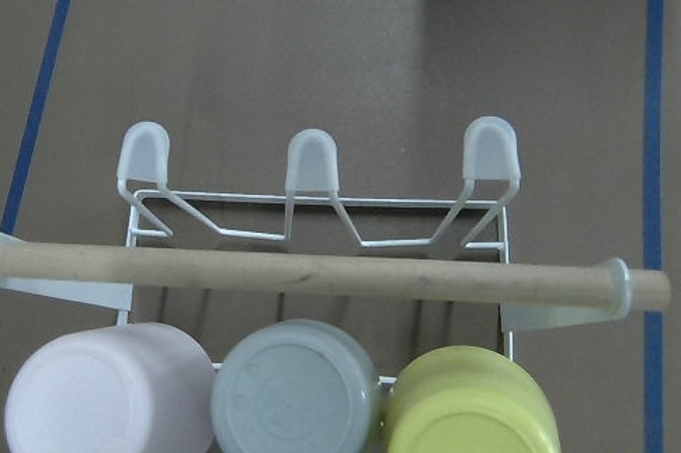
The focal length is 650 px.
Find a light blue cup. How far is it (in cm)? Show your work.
Location: (296, 387)
Edge pixels: (212, 406), (379, 406)
Size in pixels = 379 − 212 = 167 px
True size ≈ 6.1 cm
Depth = focal length × true size ÷ size in pixels = 650 × 6.1 ÷ 167 = 23.7 cm
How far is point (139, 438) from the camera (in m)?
0.230
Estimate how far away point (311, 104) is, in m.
0.427
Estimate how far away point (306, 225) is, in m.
0.404
